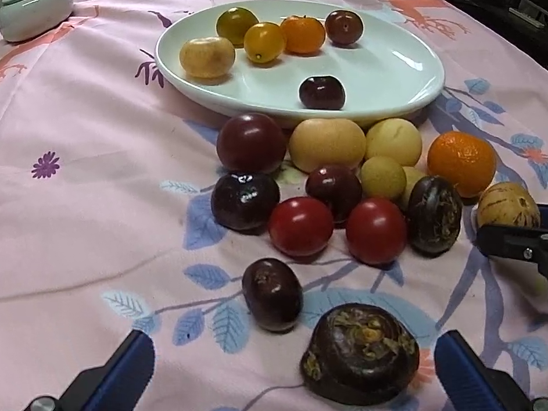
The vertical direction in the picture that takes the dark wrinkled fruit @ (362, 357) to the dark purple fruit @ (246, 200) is up.
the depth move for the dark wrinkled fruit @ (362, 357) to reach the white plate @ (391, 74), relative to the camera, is farther
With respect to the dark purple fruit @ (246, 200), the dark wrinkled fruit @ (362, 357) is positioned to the right in the frame.
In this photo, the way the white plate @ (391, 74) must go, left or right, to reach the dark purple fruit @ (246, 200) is left.
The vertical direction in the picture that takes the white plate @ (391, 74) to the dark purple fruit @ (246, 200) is down.
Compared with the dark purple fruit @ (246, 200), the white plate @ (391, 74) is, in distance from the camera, farther.
